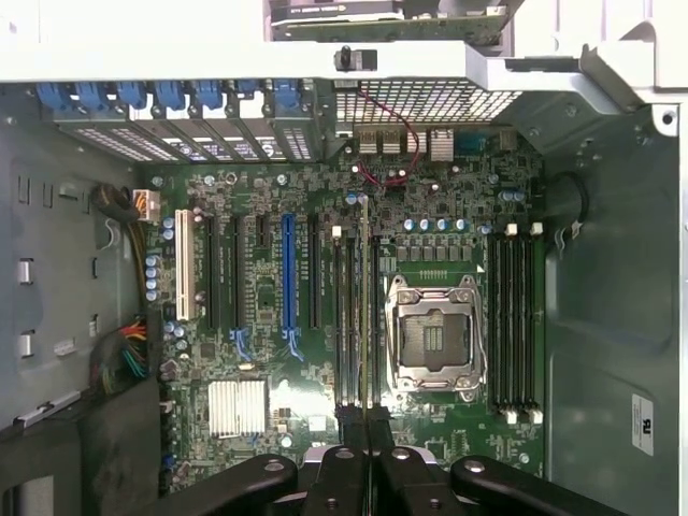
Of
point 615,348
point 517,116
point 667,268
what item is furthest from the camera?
point 517,116

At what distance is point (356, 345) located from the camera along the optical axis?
339mm

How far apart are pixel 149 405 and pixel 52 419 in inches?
3.20

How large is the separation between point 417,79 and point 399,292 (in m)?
0.180

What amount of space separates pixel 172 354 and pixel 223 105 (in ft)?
0.675

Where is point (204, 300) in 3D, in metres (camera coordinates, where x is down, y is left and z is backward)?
(0.030, 0.110, -0.337)

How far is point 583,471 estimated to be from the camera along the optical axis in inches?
11.43

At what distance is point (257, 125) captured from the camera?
0.248m

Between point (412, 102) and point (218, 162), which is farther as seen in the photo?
point (218, 162)

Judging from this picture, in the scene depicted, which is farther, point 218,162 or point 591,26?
point 591,26

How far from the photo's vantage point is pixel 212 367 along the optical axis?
340 millimetres

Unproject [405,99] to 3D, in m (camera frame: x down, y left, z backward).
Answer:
(-0.097, -0.037, -0.251)

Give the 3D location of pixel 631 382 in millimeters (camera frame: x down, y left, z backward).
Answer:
(67, -163, -237)

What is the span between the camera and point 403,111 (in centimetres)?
27.5

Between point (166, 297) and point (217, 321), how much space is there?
46mm

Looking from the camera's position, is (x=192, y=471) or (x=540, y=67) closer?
(x=540, y=67)

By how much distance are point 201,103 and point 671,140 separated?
23.5 cm

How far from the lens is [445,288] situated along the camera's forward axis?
338mm

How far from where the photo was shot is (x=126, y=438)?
0.269 m

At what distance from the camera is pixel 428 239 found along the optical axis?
0.339m

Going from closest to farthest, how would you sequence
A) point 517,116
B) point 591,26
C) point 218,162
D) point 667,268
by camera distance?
1. point 667,268
2. point 517,116
3. point 218,162
4. point 591,26

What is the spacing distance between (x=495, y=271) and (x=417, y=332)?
0.079 metres

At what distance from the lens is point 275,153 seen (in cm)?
30.8
